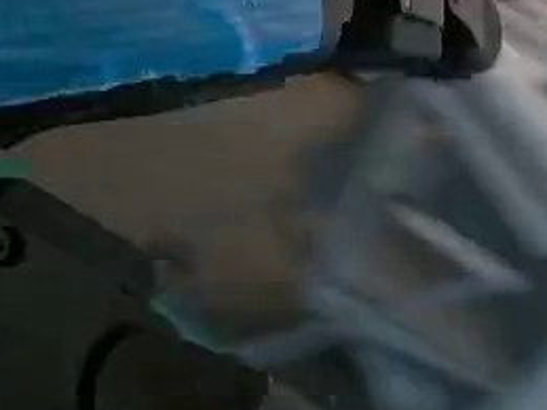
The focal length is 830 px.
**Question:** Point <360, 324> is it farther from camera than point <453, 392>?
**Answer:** No.

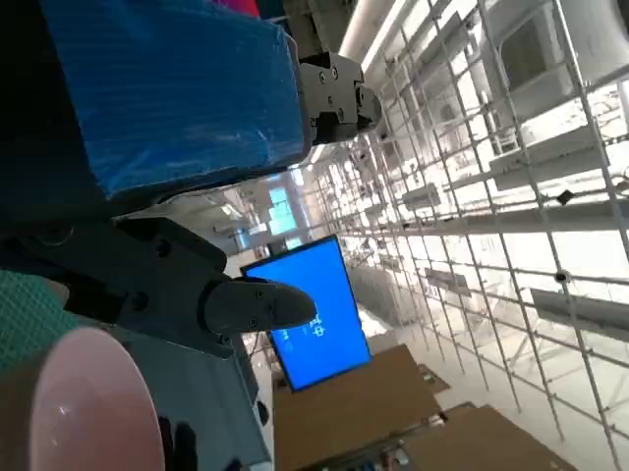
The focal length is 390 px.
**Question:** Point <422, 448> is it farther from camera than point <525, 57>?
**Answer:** Yes.

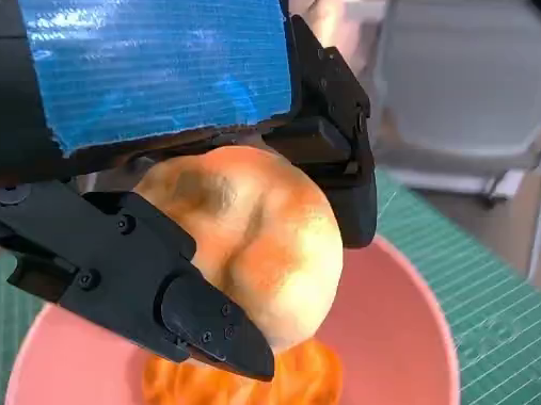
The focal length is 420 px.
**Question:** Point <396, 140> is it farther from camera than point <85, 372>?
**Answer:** Yes.

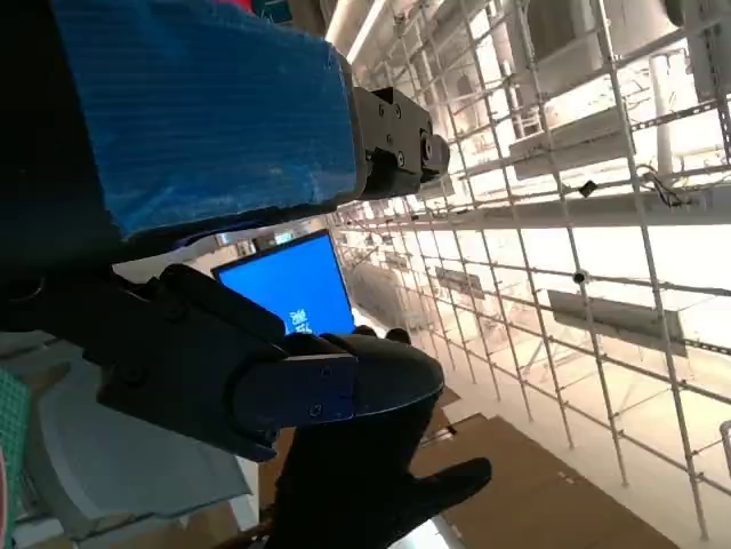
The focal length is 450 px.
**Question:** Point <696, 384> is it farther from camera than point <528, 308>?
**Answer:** No.

